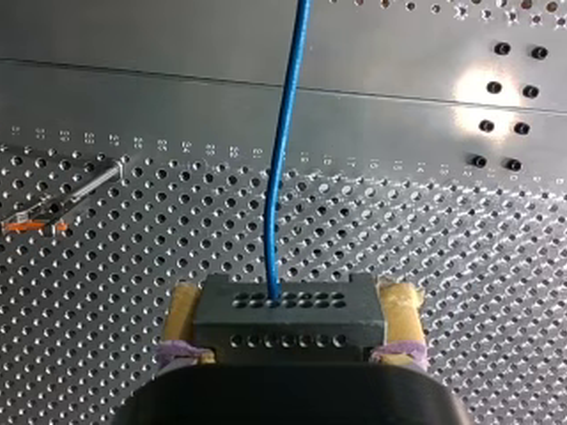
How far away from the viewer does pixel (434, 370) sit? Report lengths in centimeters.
Roughly 51.1 cm.
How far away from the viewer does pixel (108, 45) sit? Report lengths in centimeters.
Roughly 42.6 cm.
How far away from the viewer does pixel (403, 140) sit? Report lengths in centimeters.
Roughly 44.8 cm.
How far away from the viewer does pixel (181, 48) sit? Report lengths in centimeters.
Roughly 42.7 cm.
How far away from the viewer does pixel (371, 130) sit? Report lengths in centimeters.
Roughly 44.5 cm.
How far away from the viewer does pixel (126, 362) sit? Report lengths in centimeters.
Roughly 50.7 cm.
